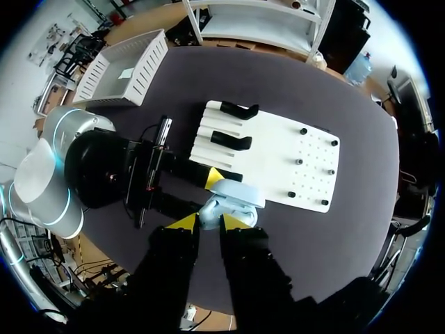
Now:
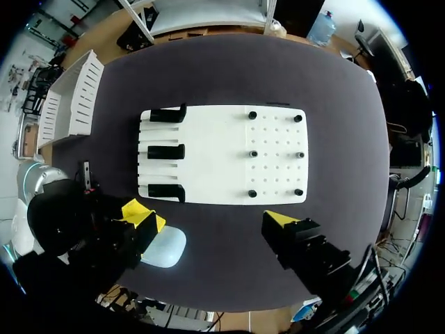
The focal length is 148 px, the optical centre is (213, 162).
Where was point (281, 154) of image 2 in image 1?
[318, 168]
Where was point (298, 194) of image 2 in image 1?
[324, 204]
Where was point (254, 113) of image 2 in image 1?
[305, 130]
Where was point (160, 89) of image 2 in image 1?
[228, 86]
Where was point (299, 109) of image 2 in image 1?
[336, 136]
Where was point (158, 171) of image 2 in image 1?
[212, 156]
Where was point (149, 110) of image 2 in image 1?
[217, 101]
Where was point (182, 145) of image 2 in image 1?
[249, 138]
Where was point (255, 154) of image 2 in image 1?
[300, 162]
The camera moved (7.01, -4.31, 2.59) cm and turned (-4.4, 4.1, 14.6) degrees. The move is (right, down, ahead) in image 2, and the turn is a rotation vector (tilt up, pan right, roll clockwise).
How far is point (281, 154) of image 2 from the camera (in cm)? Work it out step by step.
Same point in image 1: (318, 168)
Lens distortion: too large to triangulate
Depth: about 21.8 cm
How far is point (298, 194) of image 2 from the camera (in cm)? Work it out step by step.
Same point in image 1: (324, 204)
Lens distortion: too large to triangulate
Depth: about 20.6 cm
